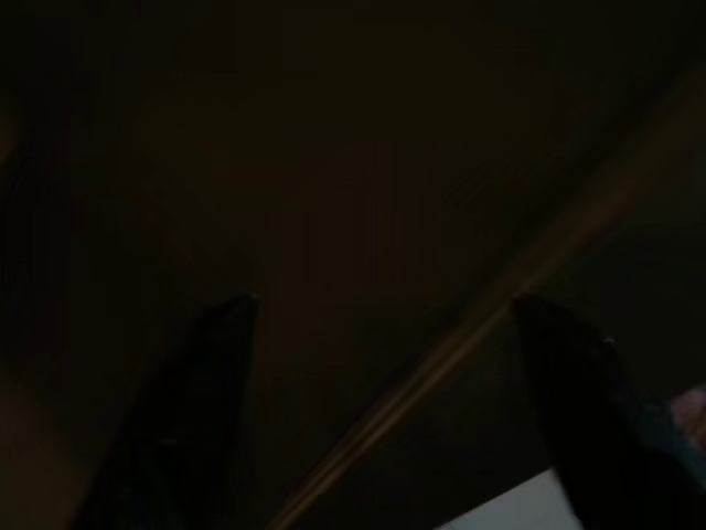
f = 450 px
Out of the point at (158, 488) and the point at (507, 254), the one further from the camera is the point at (507, 254).
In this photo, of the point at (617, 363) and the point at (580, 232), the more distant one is the point at (580, 232).
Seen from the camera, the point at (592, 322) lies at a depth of 0.096 metres.
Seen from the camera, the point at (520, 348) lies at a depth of 0.111 metres.
